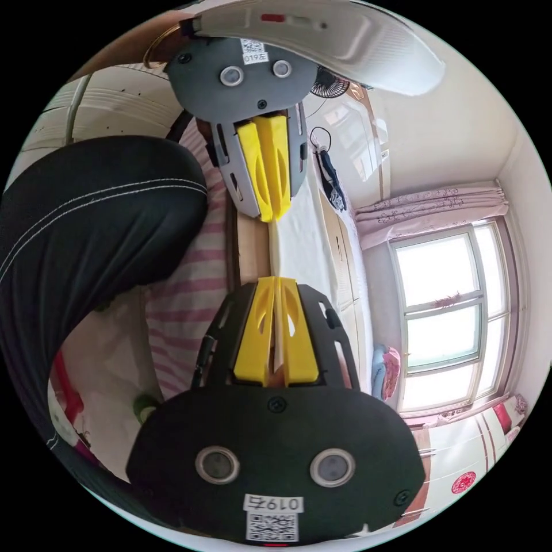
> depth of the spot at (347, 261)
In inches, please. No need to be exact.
42 in
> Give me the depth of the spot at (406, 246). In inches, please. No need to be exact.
102 in
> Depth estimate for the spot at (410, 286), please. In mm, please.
2510 mm
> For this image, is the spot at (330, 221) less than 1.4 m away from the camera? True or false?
true
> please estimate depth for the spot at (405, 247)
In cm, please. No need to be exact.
261 cm
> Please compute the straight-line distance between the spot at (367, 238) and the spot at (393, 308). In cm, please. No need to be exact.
135 cm
